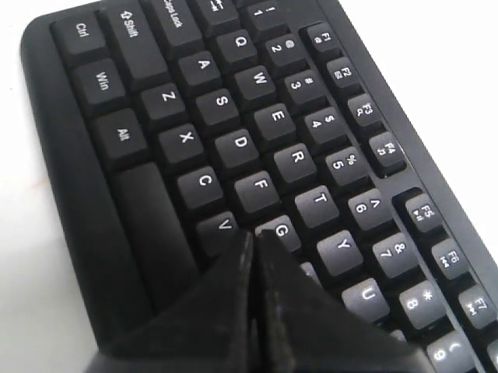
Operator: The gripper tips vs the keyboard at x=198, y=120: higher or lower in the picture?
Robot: In the picture, the gripper tips appear lower than the keyboard at x=198, y=120.
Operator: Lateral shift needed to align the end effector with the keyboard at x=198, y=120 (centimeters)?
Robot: Roughly 2.1 cm left.
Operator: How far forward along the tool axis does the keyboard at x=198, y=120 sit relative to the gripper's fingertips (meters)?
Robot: I'd say 0.051 m.
